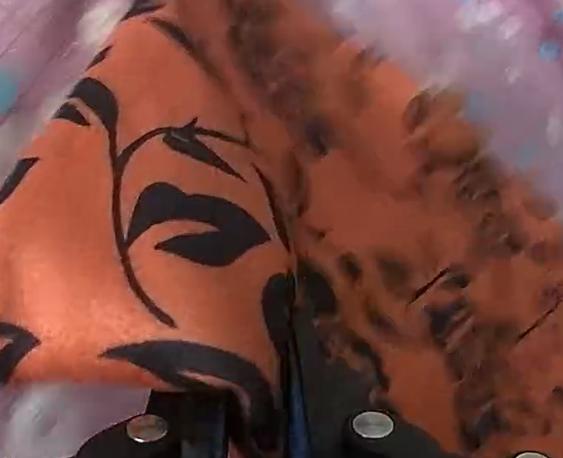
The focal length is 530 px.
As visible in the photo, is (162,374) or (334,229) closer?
(162,374)

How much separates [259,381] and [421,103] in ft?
0.676

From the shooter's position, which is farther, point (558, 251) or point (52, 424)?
point (558, 251)

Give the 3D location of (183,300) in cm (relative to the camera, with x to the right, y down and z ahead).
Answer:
(-1.7, 1.3, 9.1)

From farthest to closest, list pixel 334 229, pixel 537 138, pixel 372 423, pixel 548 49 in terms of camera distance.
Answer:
pixel 548 49, pixel 537 138, pixel 334 229, pixel 372 423

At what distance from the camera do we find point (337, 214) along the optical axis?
195 millimetres

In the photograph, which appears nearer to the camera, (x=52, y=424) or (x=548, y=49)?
(x=52, y=424)

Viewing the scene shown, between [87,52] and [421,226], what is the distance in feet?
0.516

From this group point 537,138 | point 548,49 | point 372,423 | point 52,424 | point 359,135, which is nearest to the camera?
point 372,423

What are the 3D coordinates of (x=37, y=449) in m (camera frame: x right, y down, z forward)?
(-0.068, 0.064, 0.129)

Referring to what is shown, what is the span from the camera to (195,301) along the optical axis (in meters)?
0.091

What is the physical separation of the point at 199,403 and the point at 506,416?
0.553 feet

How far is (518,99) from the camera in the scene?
45.4 cm

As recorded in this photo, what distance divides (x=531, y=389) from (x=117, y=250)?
0.668 feet

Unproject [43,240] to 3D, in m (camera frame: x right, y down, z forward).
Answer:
(-0.046, 0.003, 0.095)

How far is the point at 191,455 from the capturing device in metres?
0.076

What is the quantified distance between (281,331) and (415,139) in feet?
0.546

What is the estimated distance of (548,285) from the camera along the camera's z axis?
25.4 centimetres

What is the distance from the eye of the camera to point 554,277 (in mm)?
261

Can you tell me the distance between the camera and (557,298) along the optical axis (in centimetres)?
25.4

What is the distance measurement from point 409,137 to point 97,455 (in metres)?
0.205

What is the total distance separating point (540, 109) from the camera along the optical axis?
0.480 meters

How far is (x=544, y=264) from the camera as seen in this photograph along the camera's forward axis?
0.260 m
